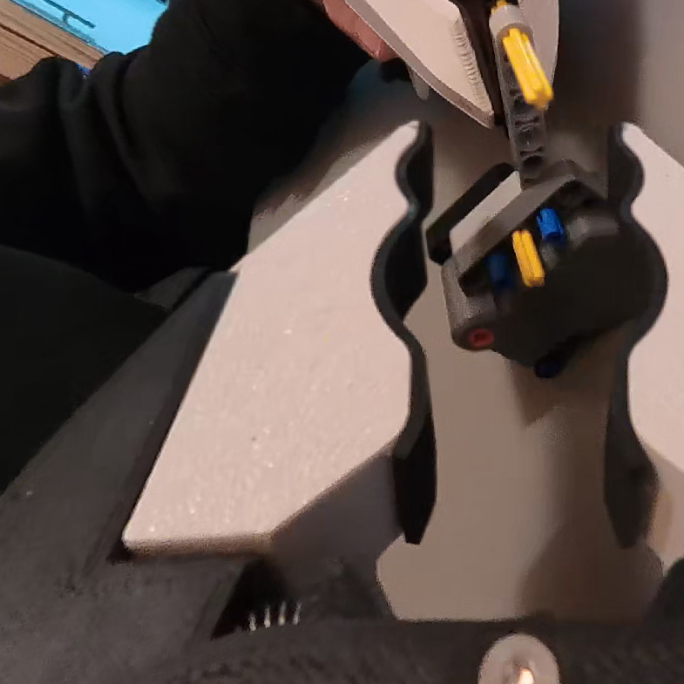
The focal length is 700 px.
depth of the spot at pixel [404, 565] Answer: 0.207 meters
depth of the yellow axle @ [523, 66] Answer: 0.121 meters
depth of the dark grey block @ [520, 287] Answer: 0.152 meters
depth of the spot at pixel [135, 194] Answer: 0.441 meters
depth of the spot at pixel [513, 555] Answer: 0.173 meters
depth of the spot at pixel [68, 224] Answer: 0.445 meters
